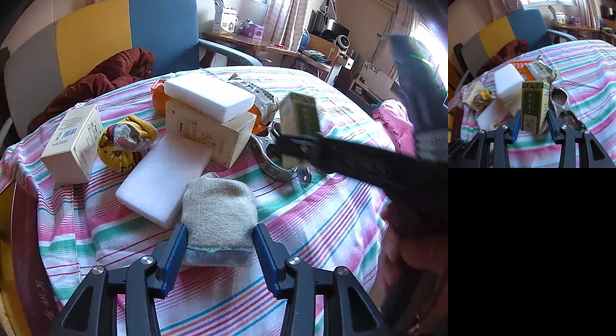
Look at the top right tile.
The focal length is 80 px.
1. Which of the green-and-cream carton located at (534,107) and the tabletop located at (599,80) is at the front, depth-wise?
A. the tabletop
B. the green-and-cream carton
B.
2. which is deeper the surface at (500,137) or the surface at (554,80)
A. the surface at (500,137)
B. the surface at (554,80)
B.
3. If you stretched a string from the tabletop located at (599,80) straight to the green-and-cream carton located at (534,107), how long would it be?
A. 85.7 cm
B. 20.8 cm
C. 42.2 cm
D. 10.2 cm
B.
4. Does the surface at (519,152) lie beyond 18 cm of the camera?
A. No
B. Yes
A.
